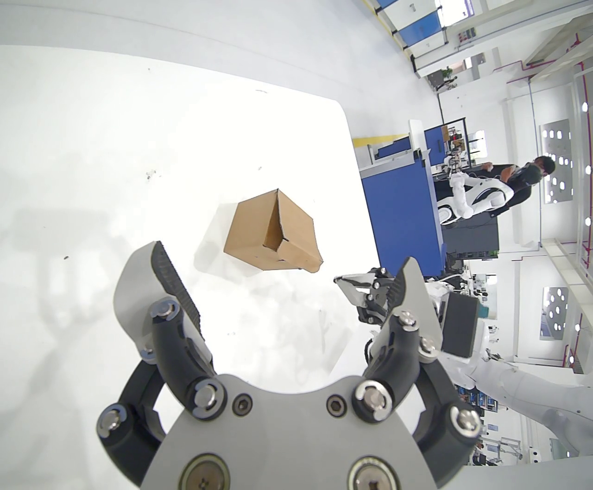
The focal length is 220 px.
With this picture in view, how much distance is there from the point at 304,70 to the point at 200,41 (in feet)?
3.41

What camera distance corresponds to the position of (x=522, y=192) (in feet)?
5.98

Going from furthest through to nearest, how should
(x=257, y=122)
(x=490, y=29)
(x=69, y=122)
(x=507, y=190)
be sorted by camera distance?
(x=490, y=29)
(x=507, y=190)
(x=257, y=122)
(x=69, y=122)

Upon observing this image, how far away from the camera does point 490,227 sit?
427.1cm

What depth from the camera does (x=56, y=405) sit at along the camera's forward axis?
0.542 ft

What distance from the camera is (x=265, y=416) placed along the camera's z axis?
5.7 cm

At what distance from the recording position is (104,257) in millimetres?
204

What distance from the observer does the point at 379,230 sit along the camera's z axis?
4.118 ft

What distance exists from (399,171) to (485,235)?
15.978ft

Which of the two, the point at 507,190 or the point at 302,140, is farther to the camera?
the point at 507,190

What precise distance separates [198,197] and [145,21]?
1223 mm

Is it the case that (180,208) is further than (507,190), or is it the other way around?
(507,190)

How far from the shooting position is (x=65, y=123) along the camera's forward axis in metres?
0.18

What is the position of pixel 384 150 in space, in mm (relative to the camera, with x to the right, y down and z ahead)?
(1245, -1304, 2827)

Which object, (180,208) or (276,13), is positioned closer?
(180,208)

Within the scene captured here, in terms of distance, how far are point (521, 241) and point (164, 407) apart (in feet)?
26.68

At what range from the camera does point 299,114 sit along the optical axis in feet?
1.54

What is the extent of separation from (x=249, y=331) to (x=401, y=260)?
1.15 meters

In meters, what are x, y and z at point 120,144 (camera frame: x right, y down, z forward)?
(-0.175, -0.110, 0.220)

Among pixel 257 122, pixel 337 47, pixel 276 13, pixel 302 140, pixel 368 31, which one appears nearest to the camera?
pixel 257 122

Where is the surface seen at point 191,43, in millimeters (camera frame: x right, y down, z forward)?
(-491, -1041, 1044)

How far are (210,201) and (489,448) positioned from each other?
7766mm

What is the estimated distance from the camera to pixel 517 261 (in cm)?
540.7
